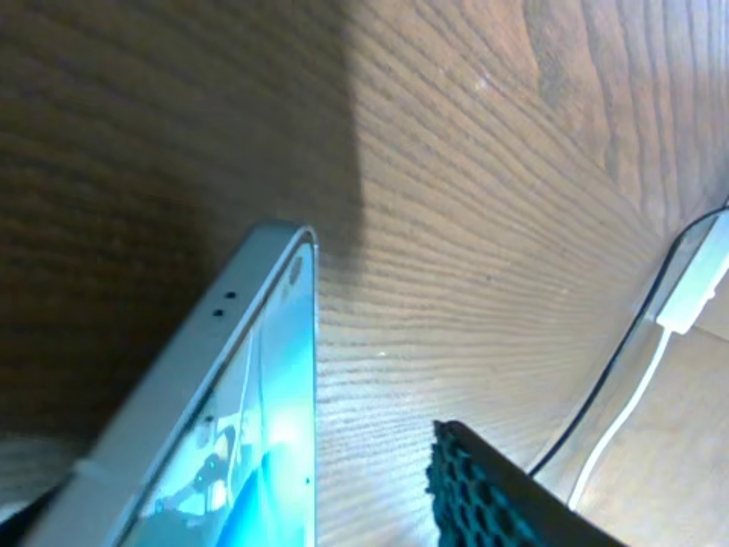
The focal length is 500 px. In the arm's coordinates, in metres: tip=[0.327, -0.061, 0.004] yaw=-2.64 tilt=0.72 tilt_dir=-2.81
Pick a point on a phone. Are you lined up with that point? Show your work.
Phone: pixel (246, 441)
Spot straight below the gripper: (290, 449)
Error right in the picture ≈ -0.014 m
Error up in the picture ≈ 0.019 m
Picture right, in the arm's axes = (cos(yaw), sin(yaw)) = (cos(-2.64), sin(-2.64)) = (-0.877, -0.481)
Picture up, in the arm's axes = (-sin(yaw), cos(yaw)) = (0.481, -0.877)
Move = error right × picture right + error up × picture up = -0.014 × (-0.877, -0.481) + 0.019 × (0.481, -0.877) = (0.021, -0.010) m
New position = tip + move = (0.327, -0.061) + (0.021, -0.010) = (0.348, -0.071) m
Length of the move = √(0.021² + (-0.010)²) = 0.023 m
Lined up (within 0.02 m)? 0.023 ≥ 0.02, so no
